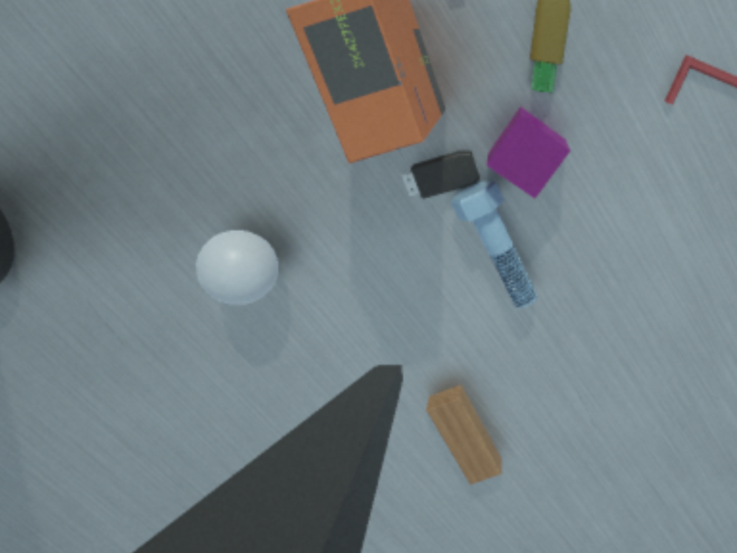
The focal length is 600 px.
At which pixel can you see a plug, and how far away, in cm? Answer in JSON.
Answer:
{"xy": [549, 37], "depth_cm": 29.3}

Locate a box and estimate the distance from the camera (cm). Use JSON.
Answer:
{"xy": [369, 68], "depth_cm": 24.2}

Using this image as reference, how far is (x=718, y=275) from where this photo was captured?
33.0 cm

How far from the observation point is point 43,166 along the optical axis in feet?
1.322

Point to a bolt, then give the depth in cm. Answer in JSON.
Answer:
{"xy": [496, 239], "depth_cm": 33.5}

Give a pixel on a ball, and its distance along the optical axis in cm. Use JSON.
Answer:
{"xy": [237, 267], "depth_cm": 35.6}

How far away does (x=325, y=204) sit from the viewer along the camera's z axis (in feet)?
1.222

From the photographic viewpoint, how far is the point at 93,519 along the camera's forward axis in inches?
20.43

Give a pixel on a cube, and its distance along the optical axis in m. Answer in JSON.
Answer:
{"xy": [528, 152], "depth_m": 0.299}

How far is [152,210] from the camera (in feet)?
1.310

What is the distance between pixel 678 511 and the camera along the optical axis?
408 millimetres

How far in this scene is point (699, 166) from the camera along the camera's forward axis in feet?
1.010

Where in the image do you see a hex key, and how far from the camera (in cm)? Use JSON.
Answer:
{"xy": [726, 79], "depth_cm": 28.3}

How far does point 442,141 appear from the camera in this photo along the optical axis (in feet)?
1.115
